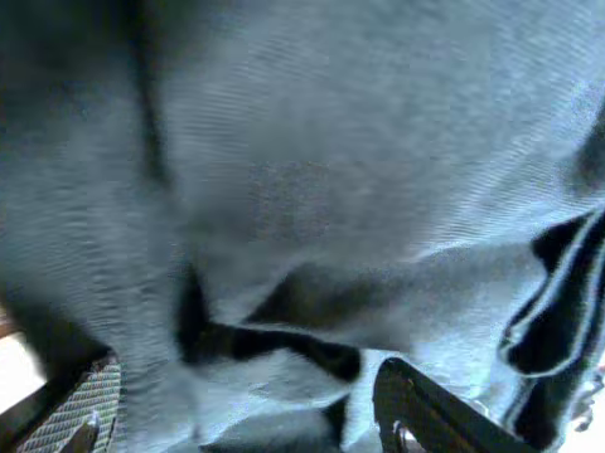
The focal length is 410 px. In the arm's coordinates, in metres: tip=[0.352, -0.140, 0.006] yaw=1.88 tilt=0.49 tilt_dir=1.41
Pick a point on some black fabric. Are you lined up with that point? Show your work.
Black fabric: pixel (264, 193)
Spot straight below the gripper: (230, 341)
Offset right in the image ≈ 0.009 m
Offset up in the image ≈ 0.041 m
Image right, in the arm's axes = (cos(yaw), sin(yaw)) = (cos(1.88), sin(1.88)) = (-0.304, 0.953)
Image up, in the arm's axes = (-sin(yaw), cos(yaw)) = (-0.953, -0.304)
Move = offset right × image right + offset up × image up = 0.009 × (-0.304, 0.953) + 0.041 × (-0.953, -0.304) = (-0.042, -0.004) m
Target = tip + move = (0.352, -0.140) + (-0.042, -0.004) = (0.310, -0.144) m
Distance to move = √((-0.042)² + (-0.004)²) = 0.042 m
Lined up (within 0.02 m)? 0.042 ≥ 0.02, so no
